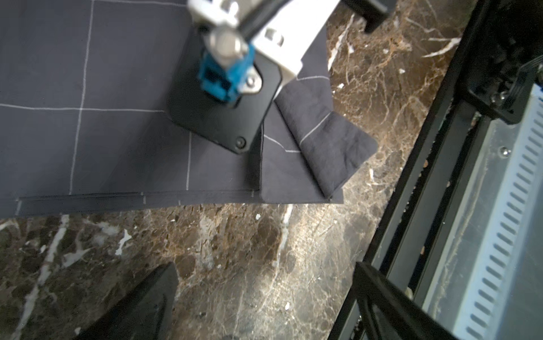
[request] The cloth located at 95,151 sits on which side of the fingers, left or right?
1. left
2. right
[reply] 1
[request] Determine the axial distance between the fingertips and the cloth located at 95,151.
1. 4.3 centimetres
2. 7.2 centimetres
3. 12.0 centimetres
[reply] 2
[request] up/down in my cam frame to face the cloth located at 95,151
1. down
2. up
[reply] 2
